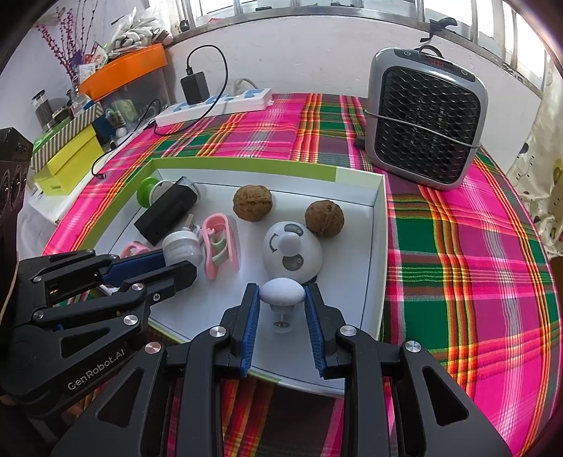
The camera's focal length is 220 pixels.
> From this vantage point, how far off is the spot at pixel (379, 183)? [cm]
15
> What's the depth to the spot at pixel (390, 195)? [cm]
18
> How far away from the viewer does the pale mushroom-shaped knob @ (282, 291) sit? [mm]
110
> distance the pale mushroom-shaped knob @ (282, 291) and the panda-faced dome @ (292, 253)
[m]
0.03
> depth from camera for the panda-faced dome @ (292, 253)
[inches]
5
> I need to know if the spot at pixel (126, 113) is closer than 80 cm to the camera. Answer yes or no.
Yes
